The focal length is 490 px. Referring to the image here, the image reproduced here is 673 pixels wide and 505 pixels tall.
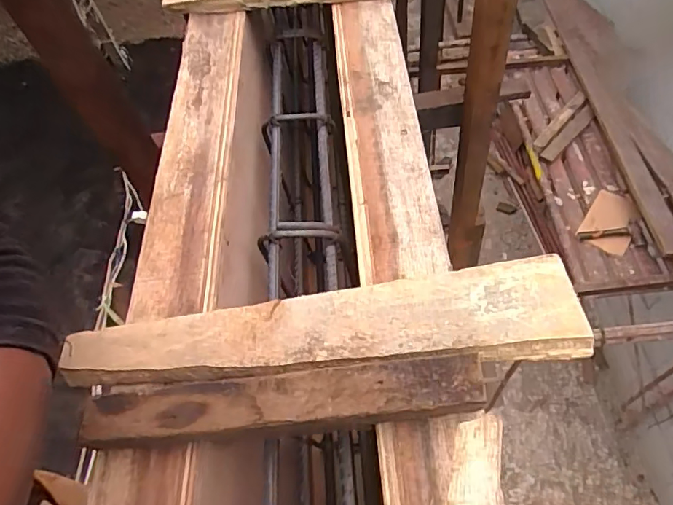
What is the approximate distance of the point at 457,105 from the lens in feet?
3.235

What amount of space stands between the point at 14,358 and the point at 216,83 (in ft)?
1.152

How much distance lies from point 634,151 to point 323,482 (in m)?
1.907

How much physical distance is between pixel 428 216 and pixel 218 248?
0.554ft

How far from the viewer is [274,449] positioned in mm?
364

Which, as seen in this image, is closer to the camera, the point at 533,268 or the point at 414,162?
the point at 533,268

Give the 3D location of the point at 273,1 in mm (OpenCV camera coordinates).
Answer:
(-72, -288, 548)

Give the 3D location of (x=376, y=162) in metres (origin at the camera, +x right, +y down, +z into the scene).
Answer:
(0.036, -0.079, 0.425)

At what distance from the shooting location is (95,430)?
306 mm

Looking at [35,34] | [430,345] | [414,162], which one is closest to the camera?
[430,345]

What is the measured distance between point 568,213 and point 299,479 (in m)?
1.853

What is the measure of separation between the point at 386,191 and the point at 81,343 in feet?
0.817

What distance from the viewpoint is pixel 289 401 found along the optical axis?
296 millimetres

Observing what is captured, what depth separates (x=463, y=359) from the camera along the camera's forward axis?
293 mm

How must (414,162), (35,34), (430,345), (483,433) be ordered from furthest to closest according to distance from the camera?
(35,34), (414,162), (430,345), (483,433)

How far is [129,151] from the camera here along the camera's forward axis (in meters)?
0.951

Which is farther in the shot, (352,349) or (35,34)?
(35,34)

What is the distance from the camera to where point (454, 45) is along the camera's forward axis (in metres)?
2.644

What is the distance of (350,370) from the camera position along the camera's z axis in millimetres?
300

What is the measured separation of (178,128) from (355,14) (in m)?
0.238

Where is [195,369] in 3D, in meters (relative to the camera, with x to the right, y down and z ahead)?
(-0.091, 0.075, 0.333)

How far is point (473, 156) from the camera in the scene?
103.1 centimetres

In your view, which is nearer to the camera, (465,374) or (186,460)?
(465,374)
